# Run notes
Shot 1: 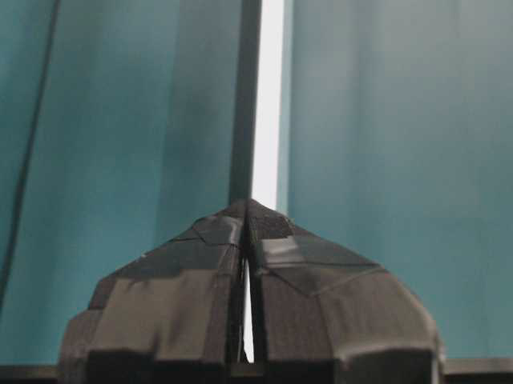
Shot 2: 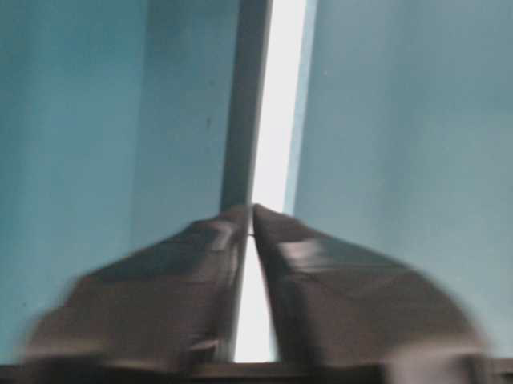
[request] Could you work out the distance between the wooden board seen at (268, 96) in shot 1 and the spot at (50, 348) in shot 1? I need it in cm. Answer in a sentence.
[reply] It's about 22.5 cm.
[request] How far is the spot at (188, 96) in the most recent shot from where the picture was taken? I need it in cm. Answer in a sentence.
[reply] The spot at (188, 96) in the most recent shot sits about 27.7 cm away.
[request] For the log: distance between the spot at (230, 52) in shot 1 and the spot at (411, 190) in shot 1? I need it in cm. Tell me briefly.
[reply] Looks like 16.6 cm.
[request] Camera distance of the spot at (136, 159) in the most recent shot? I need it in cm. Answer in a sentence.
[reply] It's roughly 27.9 cm from the lens.
